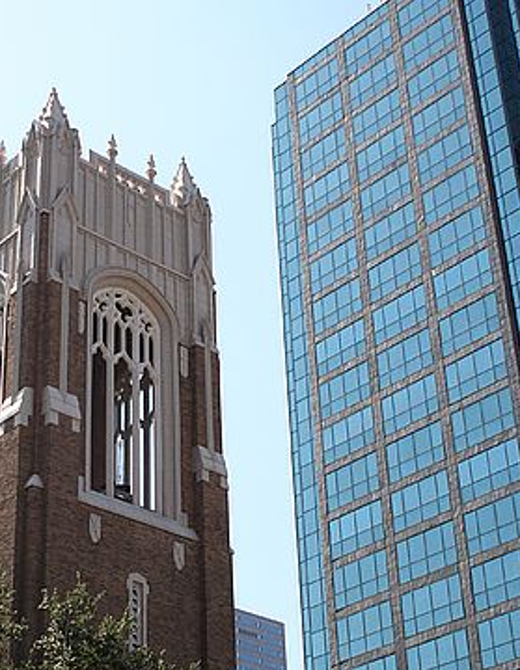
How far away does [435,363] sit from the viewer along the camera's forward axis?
7283 cm

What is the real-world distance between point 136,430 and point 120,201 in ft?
21.5

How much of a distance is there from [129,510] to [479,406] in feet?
128

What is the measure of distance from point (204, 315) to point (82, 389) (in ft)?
17.8

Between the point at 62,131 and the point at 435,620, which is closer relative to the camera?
the point at 62,131

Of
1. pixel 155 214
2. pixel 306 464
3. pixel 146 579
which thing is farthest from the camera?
pixel 306 464

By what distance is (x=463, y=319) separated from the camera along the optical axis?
72.3 m

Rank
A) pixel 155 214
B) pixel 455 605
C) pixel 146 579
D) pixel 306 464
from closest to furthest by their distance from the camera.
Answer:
1. pixel 146 579
2. pixel 155 214
3. pixel 455 605
4. pixel 306 464

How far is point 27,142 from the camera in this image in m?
37.8

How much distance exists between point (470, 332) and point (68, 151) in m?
37.7

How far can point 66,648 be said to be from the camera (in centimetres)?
2343

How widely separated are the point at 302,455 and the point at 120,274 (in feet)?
141

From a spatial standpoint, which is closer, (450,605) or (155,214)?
(155,214)

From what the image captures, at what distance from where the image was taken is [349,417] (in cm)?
7640

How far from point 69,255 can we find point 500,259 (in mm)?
39880

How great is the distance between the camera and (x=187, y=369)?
122ft

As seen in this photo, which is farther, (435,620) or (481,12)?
(481,12)

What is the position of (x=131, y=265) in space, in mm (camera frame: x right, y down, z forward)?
(-3372, -1827, 37487)

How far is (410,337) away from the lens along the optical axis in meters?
74.7

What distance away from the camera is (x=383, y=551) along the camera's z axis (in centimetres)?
7135

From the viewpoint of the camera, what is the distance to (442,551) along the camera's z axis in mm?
68103

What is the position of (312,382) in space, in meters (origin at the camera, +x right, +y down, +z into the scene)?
(2.93, 2.67, 79.89)

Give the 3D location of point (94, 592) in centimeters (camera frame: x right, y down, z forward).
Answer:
(-363, 565, 3093)
